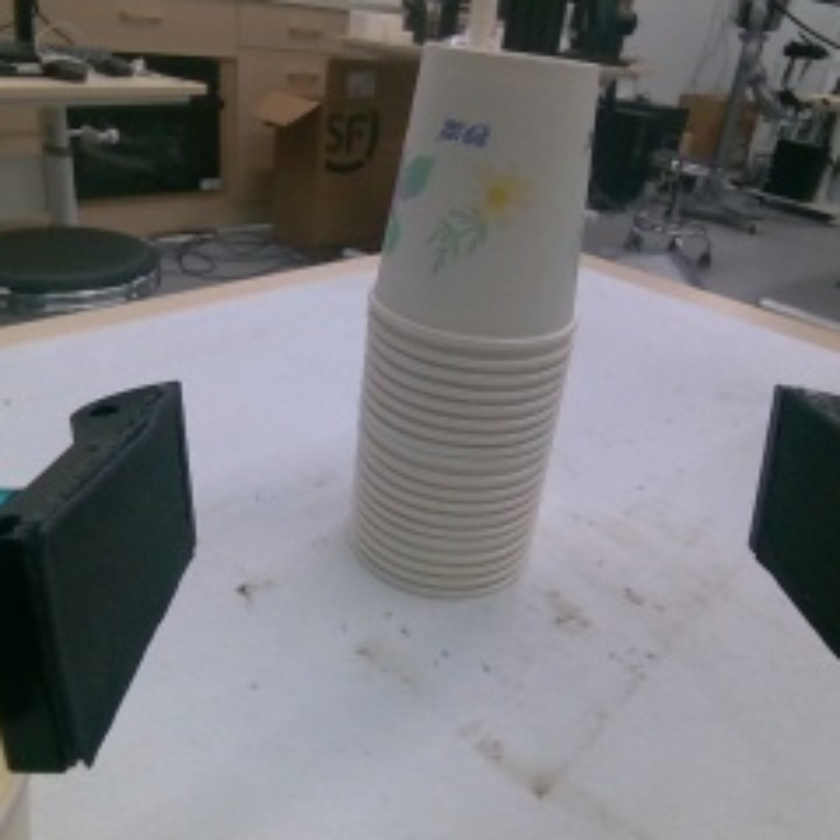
Is the topmost cup narrow enough relative to a 0.1m gripper opening? (Y/N) Y.
Measured from the camera's view, what's the offset of the brown cardboard box @ (341, 131) from the topmost cup @ (481, 253) in left/right, up/down and forward/back? Give it in meters. Left by 0.240m, then up by 0.916m, then forward by 2.318m.
